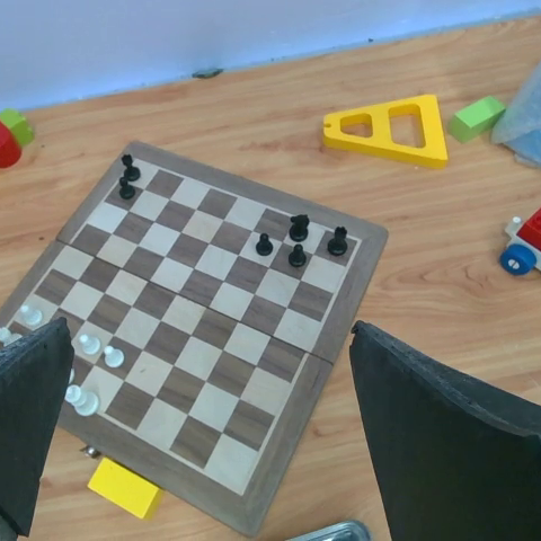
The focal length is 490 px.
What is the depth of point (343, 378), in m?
0.41
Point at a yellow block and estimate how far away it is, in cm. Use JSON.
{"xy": [429, 154], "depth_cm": 49.7}
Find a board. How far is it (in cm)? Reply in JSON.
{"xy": [228, 321], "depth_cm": 41.8}
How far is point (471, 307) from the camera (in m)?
0.43
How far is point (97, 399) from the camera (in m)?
0.39
